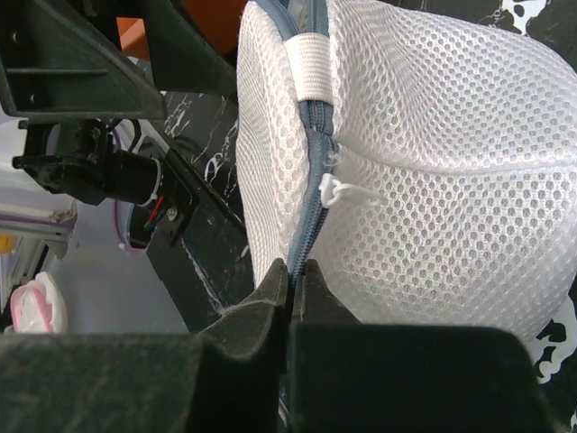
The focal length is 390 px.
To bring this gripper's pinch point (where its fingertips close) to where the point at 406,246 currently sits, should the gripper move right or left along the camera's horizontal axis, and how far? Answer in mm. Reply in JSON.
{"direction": "right", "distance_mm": 39}

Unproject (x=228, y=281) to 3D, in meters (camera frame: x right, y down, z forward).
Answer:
(-0.057, 0.063, 0.382)

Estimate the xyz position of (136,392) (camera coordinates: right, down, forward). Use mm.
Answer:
(-12, 14, 31)

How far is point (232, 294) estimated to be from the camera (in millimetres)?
374

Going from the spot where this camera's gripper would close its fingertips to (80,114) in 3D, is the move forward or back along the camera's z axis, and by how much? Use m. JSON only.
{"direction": "forward", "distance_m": 0.068}

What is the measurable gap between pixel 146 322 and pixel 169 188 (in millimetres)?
166

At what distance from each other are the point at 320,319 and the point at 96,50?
0.191m

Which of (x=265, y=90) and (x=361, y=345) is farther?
(x=265, y=90)

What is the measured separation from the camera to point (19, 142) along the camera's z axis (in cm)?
41.9

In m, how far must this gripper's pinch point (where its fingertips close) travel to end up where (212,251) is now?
0.277

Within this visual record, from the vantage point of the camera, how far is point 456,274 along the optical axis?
135mm

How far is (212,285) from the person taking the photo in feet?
1.313

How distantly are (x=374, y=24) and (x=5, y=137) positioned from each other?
0.427 m

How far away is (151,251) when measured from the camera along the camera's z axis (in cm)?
51.0

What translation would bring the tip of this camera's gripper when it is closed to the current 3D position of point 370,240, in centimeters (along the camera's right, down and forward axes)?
(2.6, -1.1, -1.4)

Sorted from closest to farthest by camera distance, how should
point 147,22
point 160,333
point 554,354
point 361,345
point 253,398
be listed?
1. point 361,345
2. point 253,398
3. point 554,354
4. point 147,22
5. point 160,333

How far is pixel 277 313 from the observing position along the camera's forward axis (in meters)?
0.090

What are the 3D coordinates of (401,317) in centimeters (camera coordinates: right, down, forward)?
(4.2, 3.7, 14.0)

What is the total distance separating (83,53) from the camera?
0.207 m

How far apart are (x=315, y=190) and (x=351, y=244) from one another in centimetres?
2.9

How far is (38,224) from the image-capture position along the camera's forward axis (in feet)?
2.485

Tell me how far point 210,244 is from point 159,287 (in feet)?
0.360

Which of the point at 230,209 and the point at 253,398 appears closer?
the point at 253,398

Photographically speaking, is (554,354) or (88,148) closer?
(554,354)

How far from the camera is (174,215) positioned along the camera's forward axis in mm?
470

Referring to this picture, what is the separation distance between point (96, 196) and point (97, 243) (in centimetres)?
23.2

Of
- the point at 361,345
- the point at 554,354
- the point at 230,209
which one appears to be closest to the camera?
the point at 361,345
